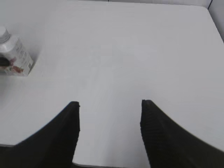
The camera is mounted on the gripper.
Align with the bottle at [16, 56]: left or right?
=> Left.
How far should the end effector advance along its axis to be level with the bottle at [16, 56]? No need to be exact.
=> 0.29 metres.
